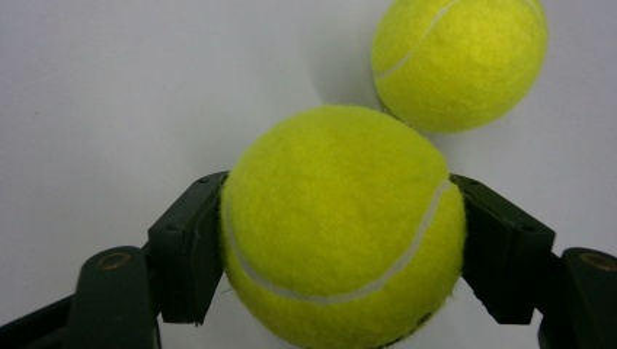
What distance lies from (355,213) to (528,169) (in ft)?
0.515

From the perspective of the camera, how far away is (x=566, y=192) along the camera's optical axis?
17.8 cm

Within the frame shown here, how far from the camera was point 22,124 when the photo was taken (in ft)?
0.449

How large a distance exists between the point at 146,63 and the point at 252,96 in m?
0.052

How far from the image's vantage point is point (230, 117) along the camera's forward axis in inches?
5.97

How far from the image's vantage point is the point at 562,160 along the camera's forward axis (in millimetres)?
179

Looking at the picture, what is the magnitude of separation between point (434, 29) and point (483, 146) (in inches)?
3.41

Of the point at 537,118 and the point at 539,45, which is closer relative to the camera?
the point at 539,45

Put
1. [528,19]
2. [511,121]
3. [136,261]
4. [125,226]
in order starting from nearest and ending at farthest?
[136,261]
[528,19]
[125,226]
[511,121]

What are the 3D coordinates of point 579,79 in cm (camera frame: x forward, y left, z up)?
(18.8, -16.3, 5.7)

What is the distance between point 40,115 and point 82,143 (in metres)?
0.021

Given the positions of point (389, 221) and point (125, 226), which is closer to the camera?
point (389, 221)

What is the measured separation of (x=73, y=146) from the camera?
0.139m

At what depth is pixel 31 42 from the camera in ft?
0.463

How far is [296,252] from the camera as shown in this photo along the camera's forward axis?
6.7 cm

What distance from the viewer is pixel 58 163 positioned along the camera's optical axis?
0.137 metres

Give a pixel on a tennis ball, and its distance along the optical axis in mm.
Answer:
(342, 224), 66 mm

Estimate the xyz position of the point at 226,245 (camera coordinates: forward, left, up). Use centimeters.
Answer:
(7.8, 2.0, -1.7)
